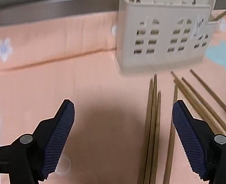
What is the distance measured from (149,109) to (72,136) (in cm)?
12.4

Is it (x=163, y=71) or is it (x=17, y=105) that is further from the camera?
(x=163, y=71)

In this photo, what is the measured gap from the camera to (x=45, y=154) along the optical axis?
0.075 meters

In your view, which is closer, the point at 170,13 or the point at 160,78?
the point at 170,13

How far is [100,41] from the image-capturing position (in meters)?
0.347

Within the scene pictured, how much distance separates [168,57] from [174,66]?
1.34 inches

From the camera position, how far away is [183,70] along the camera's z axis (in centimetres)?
34.4

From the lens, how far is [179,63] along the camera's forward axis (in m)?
0.334

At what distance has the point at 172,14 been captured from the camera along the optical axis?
241 millimetres

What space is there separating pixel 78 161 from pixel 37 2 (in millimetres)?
271

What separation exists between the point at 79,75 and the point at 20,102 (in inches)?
4.66

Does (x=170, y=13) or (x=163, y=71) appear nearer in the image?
(x=170, y=13)

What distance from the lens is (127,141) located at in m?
0.248

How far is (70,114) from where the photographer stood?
110 mm

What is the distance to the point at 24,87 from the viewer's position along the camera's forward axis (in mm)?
299

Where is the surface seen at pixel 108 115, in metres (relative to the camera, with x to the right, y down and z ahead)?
(-0.008, 0.036, 0.275)

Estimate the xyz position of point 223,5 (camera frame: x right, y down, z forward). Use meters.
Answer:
(0.304, -0.224, 0.384)
